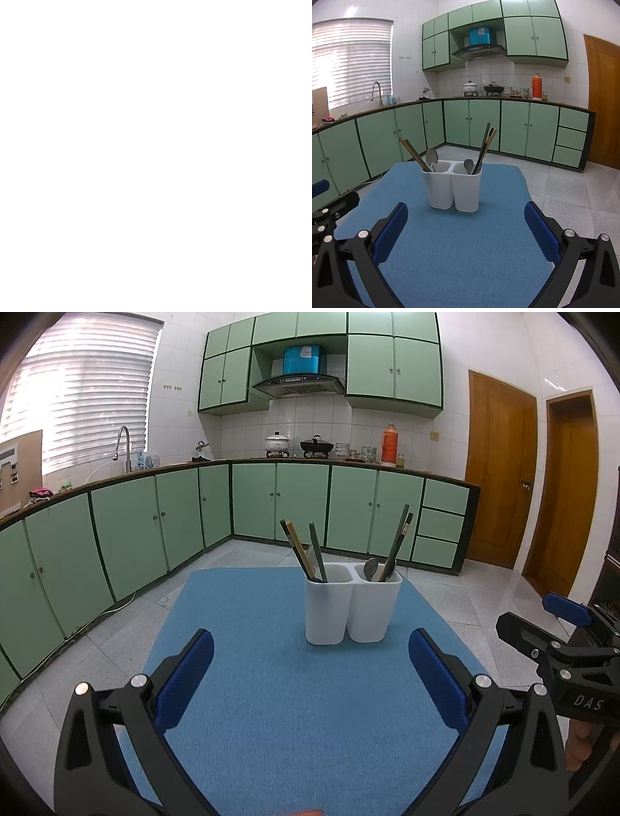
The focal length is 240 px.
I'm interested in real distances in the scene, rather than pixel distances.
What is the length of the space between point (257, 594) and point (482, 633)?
133.7 cm

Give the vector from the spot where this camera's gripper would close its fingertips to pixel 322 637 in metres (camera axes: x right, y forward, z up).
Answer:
(0.017, 0.250, -0.083)

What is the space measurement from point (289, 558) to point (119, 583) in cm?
132.2

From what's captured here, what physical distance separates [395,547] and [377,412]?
2.16m

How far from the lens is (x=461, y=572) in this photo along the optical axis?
1869 millimetres

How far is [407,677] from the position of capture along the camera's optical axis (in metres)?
0.32

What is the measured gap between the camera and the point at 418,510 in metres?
1.67

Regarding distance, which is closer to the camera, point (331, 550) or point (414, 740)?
point (414, 740)

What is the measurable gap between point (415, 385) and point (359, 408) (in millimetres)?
693

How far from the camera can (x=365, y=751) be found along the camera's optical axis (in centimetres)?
21.6

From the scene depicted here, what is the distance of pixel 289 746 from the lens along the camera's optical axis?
222 millimetres

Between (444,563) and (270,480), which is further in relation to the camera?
(270,480)

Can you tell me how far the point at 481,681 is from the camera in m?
0.06

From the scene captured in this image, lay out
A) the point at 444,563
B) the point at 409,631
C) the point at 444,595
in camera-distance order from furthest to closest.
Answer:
the point at 444,563 → the point at 444,595 → the point at 409,631

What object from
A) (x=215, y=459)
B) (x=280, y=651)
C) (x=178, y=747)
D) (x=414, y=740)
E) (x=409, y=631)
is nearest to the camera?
(x=178, y=747)

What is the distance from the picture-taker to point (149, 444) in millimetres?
1512

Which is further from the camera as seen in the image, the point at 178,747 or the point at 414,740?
the point at 414,740

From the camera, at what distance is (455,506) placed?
1.56 meters

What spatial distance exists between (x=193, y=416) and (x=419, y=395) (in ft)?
7.04

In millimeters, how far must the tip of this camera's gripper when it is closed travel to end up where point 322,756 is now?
202

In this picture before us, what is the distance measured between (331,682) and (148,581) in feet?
4.97

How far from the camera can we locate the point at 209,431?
7.222 ft

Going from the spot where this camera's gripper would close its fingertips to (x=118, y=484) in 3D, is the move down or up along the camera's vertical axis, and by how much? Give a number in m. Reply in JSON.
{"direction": "up", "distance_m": 0.498}

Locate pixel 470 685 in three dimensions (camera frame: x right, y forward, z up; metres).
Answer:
(0.057, 0.063, -0.042)

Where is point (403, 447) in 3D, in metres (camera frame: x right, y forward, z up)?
(0.880, 1.962, 1.143)

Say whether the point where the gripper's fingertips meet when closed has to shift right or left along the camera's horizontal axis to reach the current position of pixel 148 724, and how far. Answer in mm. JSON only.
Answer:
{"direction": "left", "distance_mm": 47}

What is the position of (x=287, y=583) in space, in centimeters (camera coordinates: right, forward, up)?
(-6.0, 56.7, -4.1)
